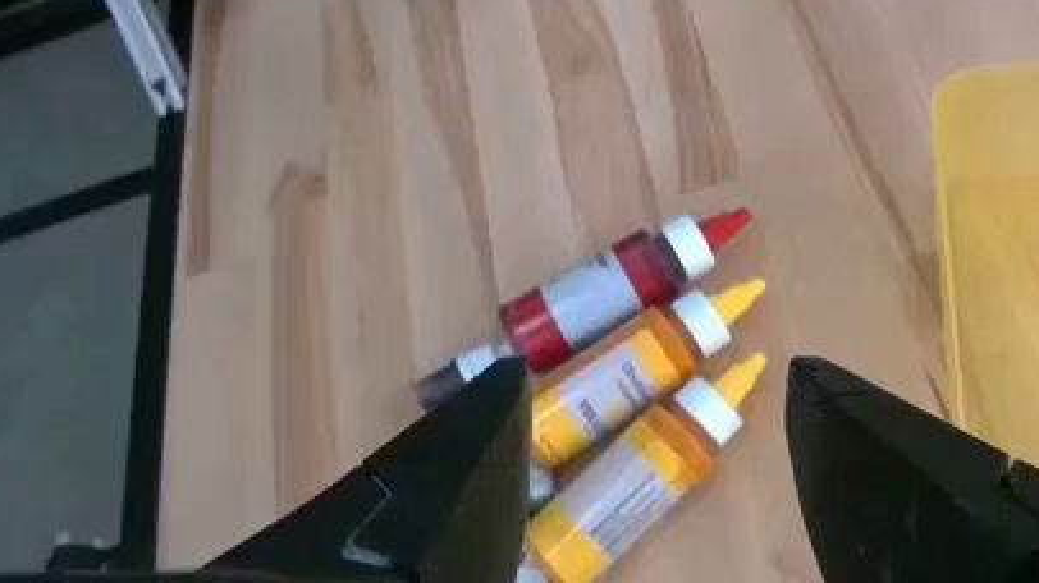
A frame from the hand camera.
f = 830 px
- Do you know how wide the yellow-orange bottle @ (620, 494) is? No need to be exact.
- 3 centimetres, roughly.
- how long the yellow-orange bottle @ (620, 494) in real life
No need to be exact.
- Roughly 12 centimetres.
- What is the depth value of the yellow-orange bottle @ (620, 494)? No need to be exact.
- About 32 centimetres from the camera.
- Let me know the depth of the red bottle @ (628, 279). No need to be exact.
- About 36 centimetres from the camera.
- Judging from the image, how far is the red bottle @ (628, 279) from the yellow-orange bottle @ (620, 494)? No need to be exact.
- Around 9 centimetres.
